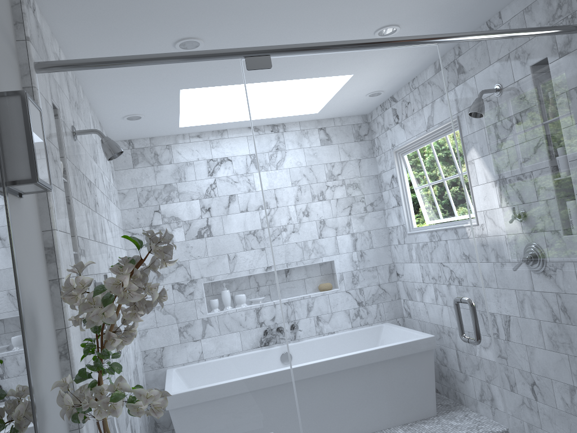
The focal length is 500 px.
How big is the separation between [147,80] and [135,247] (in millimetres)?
2087

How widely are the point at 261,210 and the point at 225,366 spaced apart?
78.2 inches

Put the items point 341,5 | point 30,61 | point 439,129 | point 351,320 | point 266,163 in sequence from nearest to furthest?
point 30,61 → point 341,5 → point 351,320 → point 439,129 → point 266,163

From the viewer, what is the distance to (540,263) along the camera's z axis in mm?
4715

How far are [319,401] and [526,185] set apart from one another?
9.90 feet

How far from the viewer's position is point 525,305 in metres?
4.63

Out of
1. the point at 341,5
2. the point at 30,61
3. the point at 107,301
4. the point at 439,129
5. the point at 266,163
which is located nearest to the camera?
the point at 107,301

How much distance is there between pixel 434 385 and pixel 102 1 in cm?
431

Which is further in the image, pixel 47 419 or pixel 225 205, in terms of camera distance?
pixel 225 205

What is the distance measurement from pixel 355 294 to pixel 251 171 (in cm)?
215

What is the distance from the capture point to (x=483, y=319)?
4.84 metres

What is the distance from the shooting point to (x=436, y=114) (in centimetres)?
619

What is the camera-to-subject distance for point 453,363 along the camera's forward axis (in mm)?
5024

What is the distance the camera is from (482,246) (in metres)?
5.14

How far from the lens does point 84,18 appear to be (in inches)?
81.6

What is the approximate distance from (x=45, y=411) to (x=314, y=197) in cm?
529

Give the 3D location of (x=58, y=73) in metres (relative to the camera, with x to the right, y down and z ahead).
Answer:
(-2.62, -1.63, 5.71)

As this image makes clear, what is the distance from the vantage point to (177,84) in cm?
626

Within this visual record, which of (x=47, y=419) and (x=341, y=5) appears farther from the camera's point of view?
(x=341, y=5)

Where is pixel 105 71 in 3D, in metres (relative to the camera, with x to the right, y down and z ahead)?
(-2.23, -1.77, 6.09)

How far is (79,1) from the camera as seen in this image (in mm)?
1939

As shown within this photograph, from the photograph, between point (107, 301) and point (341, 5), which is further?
point (341, 5)

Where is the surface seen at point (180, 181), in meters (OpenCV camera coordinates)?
(-1.44, -0.47, 6.67)
